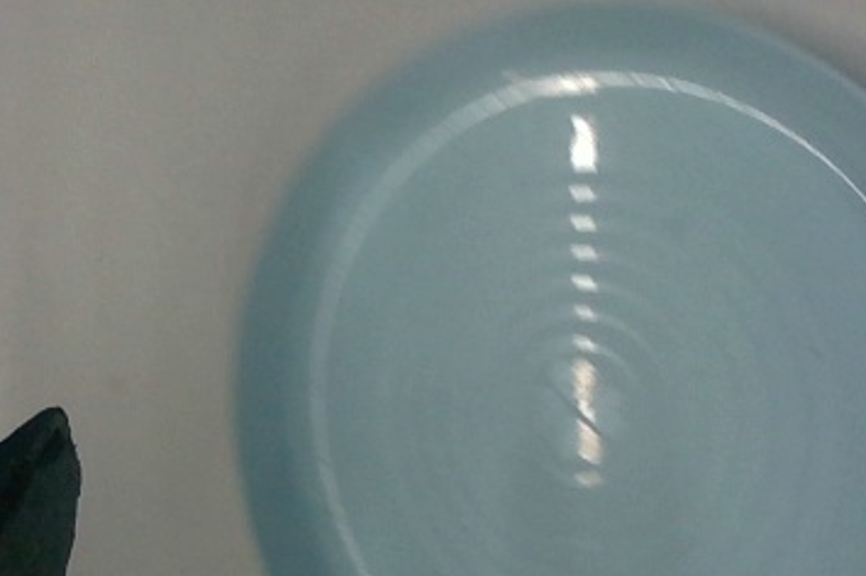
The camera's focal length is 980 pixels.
tool tip to the blue tray at pixel [645, 389] along axis	9.9 centimetres.
the blue tray at pixel [645, 389] lateral displacement	Right 4.7 centimetres.
